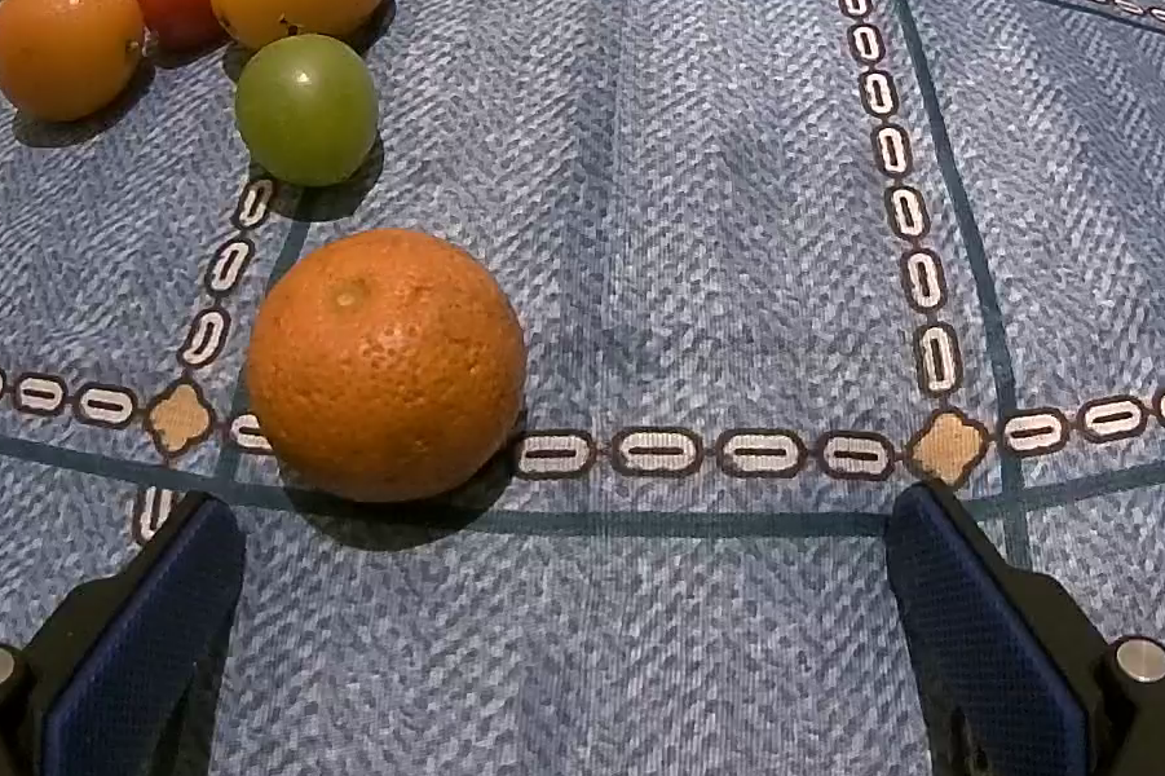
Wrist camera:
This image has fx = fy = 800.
- If you index the photo as a matrix with rows counted from the top, does the orange at (387,352) sit in an earlier row than the green tomato at (308,95)?
= no
- If someone looks at a mirrored copy of this photo, which side, left or right, should they search for the green tomato at (308,95)?
= right
- To slip past the orange at (387,352) without contact, should the gripper travel along the left or right part of the frame?
= right
